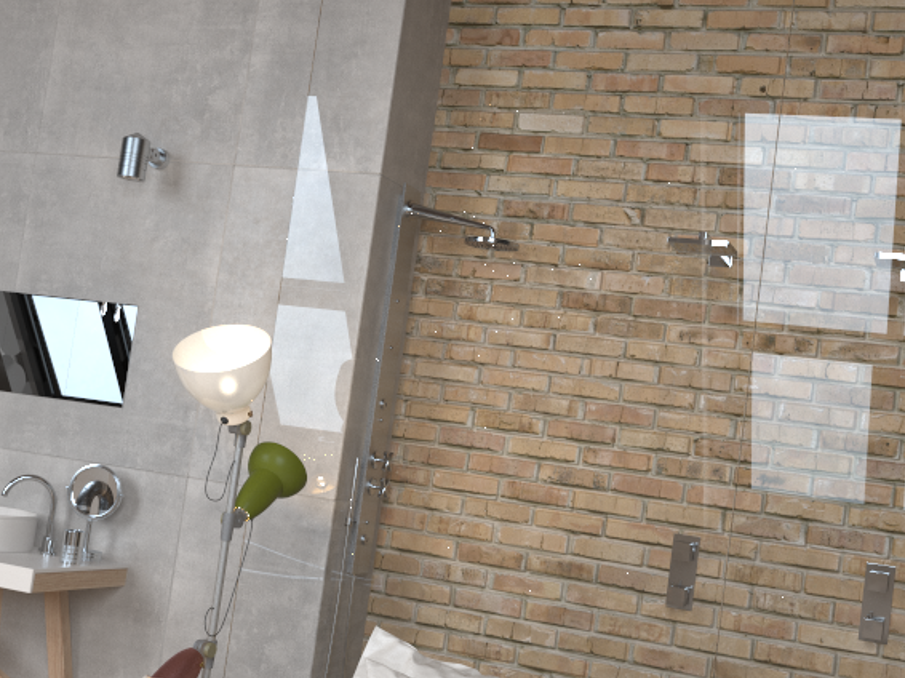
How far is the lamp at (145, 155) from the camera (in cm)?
512.8
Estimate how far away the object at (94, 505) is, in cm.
502.6
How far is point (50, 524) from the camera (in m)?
5.016
